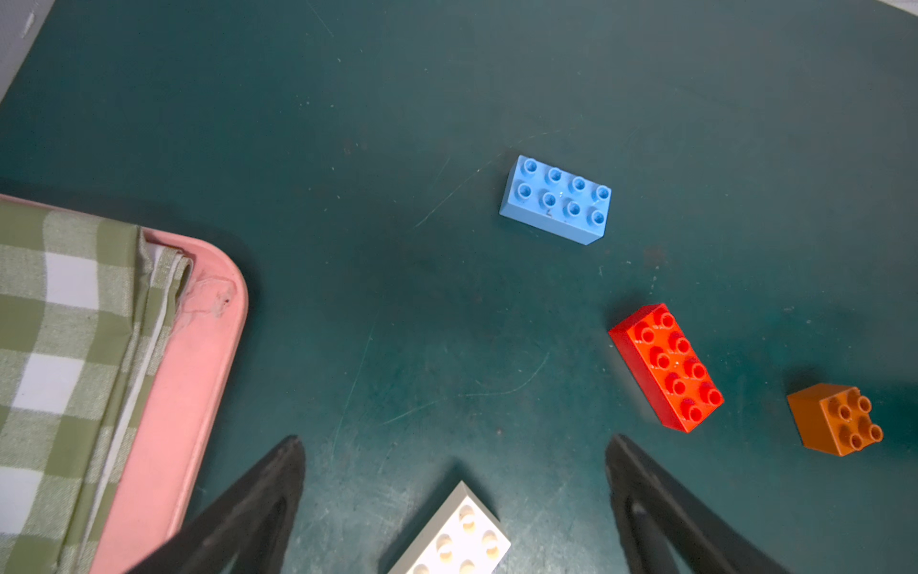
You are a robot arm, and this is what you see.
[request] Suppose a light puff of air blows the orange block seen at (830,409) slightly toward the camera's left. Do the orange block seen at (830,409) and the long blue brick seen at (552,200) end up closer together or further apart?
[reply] closer together
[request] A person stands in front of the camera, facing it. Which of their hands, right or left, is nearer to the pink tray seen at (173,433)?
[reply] right
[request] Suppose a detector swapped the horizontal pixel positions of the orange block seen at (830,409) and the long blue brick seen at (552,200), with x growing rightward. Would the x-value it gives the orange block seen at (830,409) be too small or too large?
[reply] too small
